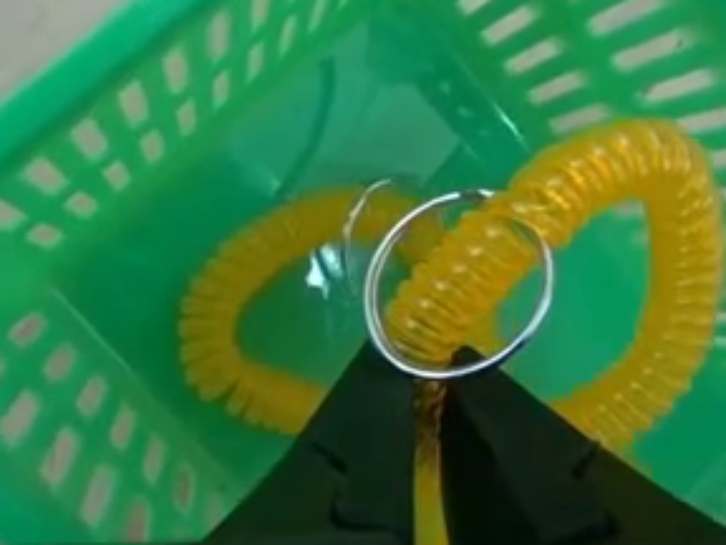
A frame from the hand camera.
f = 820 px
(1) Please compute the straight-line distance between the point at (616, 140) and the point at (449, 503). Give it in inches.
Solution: Approximately 2.0 inches.
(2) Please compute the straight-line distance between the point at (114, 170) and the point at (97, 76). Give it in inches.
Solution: Approximately 1.4 inches.
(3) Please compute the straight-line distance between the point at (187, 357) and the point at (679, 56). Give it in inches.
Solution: Approximately 3.6 inches.
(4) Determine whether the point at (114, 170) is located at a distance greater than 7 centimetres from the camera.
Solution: Yes.
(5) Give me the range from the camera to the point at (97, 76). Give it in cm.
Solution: Approximately 8.5 centimetres.
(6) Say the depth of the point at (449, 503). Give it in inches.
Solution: Approximately 3.7 inches.
